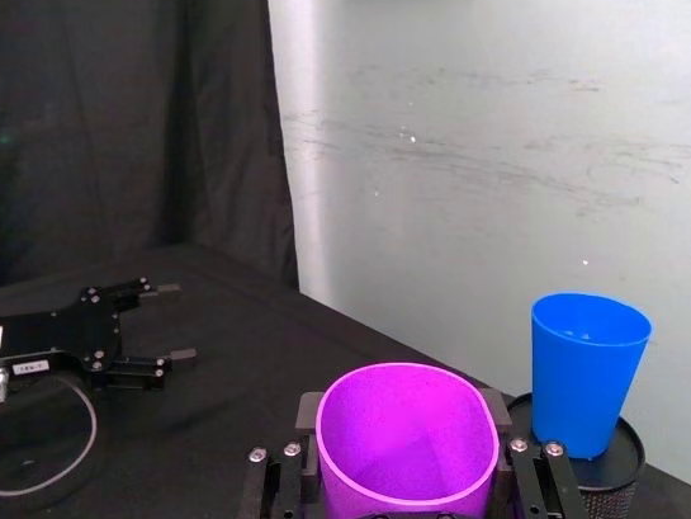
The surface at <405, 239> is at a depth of 94.4 centimetres.
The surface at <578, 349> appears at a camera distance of 25.4 centimetres.
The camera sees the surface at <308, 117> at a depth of 104.1 centimetres.
